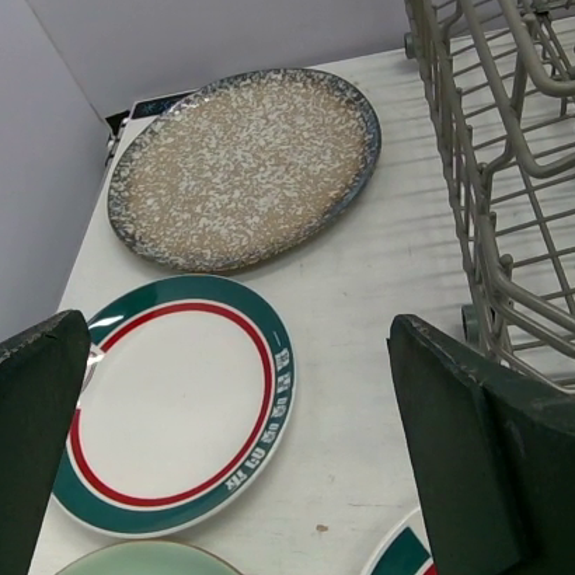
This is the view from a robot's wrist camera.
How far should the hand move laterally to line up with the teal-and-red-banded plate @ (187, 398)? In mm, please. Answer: left by 45 millimeters
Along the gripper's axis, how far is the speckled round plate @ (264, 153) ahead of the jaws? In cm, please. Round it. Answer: around 35 centimeters
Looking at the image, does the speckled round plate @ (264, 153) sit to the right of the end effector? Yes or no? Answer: yes
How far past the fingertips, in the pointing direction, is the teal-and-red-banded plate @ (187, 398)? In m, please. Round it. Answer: around 0.09 meters
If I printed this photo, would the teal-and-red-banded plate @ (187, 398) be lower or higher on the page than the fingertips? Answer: lower
